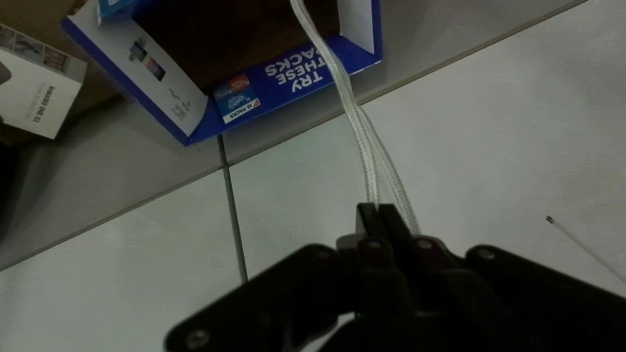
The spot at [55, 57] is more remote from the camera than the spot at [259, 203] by 4.4 inches.
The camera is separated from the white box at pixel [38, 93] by 20.0 inches.
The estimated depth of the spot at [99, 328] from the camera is 14.8 inches.
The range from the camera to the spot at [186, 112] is 16.3 inches.
